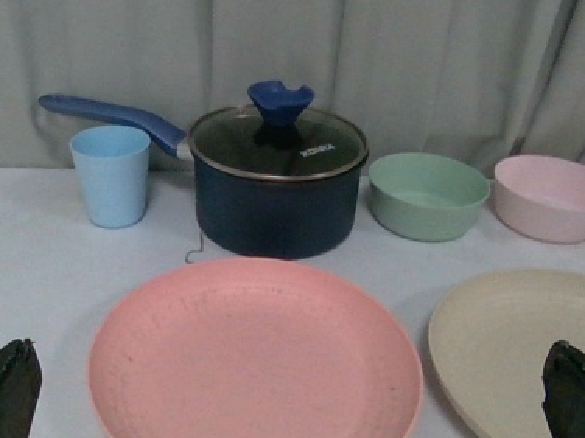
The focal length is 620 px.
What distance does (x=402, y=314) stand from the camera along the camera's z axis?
52.9cm

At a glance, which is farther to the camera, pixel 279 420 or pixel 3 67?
pixel 3 67

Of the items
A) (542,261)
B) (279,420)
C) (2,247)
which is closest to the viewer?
(279,420)

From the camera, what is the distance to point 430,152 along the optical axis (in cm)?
71.2

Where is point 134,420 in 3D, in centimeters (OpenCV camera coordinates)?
(-10.4, 13.3, 40.0)

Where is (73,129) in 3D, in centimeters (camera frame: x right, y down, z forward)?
(-23.9, -9.8, 65.8)

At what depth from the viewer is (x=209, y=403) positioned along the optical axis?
422mm

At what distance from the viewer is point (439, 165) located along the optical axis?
68.2cm

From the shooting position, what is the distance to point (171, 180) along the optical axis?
700mm

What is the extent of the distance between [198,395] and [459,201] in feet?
1.19

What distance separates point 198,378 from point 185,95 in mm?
319

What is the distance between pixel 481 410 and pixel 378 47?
14.12 inches

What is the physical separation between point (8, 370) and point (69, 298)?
1.487 feet

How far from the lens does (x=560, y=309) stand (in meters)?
0.53

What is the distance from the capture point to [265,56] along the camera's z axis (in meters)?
0.62

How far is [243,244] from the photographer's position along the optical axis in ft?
1.88

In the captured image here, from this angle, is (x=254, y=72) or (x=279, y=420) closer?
(x=279, y=420)

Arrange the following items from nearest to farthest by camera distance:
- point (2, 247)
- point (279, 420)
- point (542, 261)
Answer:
point (279, 420) → point (2, 247) → point (542, 261)

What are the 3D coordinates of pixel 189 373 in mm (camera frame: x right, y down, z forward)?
(-75, 112, 444)

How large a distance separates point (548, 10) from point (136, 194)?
16.99 inches

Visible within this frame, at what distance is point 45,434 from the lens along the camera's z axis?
1.274ft

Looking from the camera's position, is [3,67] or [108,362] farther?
[3,67]

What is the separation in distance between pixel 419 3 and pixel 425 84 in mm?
86
